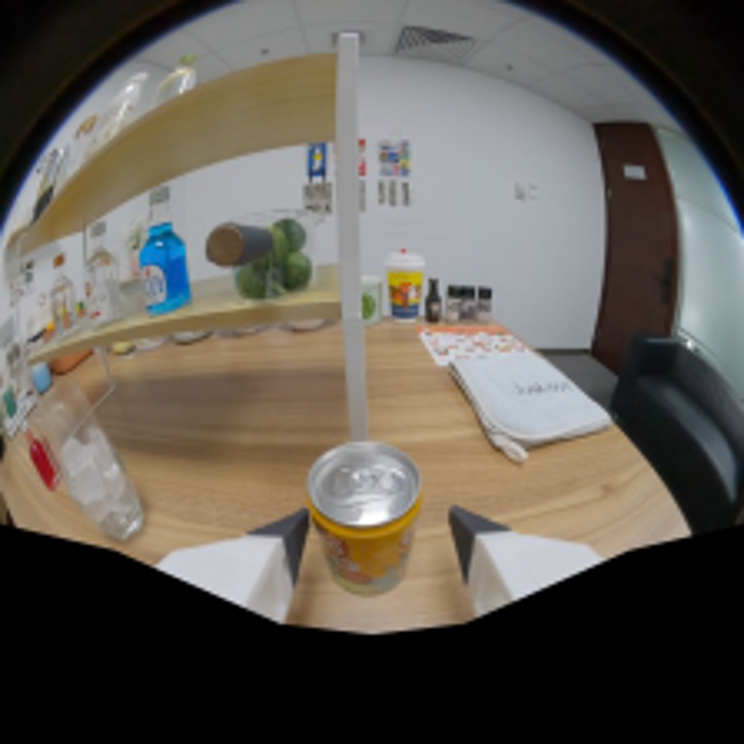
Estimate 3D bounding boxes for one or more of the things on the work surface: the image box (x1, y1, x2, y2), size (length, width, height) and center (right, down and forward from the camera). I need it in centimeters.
1. yellow beverage can: [309, 442, 422, 595], [5.1, 4.9, 9.4], [-0.3, 9.2, 14.5] cm

